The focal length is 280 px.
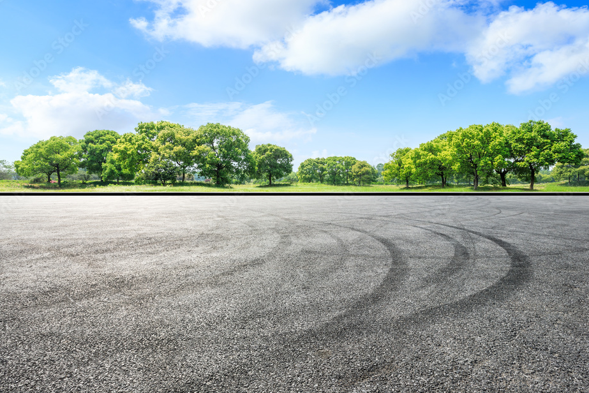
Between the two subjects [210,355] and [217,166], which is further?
[217,166]

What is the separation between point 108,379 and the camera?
2.09 m

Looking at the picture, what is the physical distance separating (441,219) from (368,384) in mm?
9764

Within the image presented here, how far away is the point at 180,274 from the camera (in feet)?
14.6

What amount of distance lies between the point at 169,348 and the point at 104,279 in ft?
8.13

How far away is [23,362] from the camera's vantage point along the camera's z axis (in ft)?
7.52

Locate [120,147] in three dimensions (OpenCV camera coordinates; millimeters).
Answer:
(-29848, -8506, 47777)

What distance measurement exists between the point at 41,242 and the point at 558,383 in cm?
898

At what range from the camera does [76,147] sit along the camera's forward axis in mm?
54064

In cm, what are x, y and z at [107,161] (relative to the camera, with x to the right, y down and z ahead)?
(-3525, -671, 5268)

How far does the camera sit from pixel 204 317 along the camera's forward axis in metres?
3.01

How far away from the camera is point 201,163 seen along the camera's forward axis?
4514cm

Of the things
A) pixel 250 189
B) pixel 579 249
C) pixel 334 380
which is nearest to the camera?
pixel 334 380

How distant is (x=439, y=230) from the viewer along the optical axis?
8.00 m

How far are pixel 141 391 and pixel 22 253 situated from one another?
5.57m

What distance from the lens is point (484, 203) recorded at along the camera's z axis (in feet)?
56.3

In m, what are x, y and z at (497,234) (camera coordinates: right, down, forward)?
(5.55, 1.04, 7.46)

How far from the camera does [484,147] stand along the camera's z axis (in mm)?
42589

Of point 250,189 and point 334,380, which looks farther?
point 250,189

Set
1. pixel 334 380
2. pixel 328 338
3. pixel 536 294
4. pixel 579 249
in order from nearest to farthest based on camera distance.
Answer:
1. pixel 334 380
2. pixel 328 338
3. pixel 536 294
4. pixel 579 249

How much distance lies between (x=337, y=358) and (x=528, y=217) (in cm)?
1238

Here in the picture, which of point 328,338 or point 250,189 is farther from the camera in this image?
point 250,189

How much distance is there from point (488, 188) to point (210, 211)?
43.4 metres
